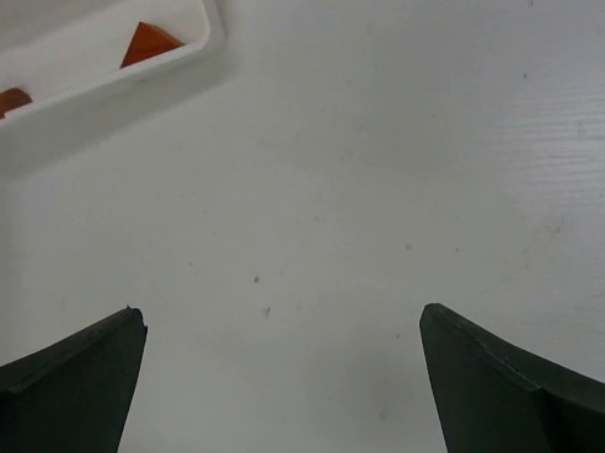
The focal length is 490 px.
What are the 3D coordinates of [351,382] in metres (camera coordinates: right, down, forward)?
(0.036, 0.117, 0.357)

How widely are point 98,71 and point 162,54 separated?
0.123m

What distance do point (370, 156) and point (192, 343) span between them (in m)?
0.226

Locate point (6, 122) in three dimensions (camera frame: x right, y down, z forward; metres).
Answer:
(-0.281, -0.099, 0.461)

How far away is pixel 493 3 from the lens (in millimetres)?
316

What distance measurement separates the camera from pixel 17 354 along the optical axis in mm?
550

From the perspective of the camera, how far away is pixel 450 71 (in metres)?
0.327

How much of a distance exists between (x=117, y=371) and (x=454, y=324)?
0.287 feet

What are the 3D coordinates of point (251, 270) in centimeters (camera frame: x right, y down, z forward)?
(-4.2, 3.7, 39.9)

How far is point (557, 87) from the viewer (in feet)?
0.977

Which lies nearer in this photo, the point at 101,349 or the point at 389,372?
the point at 101,349

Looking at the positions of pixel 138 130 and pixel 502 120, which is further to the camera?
pixel 138 130

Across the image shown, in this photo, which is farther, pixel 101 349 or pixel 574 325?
pixel 574 325

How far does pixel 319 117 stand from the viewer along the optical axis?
37.3 cm

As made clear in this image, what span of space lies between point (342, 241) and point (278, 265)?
5.9 cm

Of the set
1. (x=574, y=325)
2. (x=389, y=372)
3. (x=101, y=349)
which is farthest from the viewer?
(x=389, y=372)

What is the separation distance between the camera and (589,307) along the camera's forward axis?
28.7 cm

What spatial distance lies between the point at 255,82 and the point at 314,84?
0.177 feet

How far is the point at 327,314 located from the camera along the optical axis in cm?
36.6

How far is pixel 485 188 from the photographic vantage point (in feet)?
1.037

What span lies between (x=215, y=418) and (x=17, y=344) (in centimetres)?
29.0

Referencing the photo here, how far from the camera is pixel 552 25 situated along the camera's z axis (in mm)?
300

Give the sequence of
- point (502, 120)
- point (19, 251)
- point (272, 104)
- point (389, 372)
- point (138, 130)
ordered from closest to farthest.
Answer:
1. point (502, 120)
2. point (389, 372)
3. point (272, 104)
4. point (138, 130)
5. point (19, 251)
